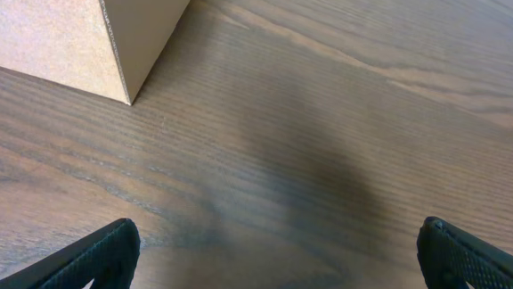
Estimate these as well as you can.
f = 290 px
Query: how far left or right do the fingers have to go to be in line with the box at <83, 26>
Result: Left: 9.5 cm
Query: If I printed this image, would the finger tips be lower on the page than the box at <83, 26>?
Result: Yes
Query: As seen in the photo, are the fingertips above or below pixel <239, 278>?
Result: Above
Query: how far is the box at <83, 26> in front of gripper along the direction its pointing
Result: Approx. 7.8 cm
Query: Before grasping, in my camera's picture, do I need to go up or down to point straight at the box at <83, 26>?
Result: Up
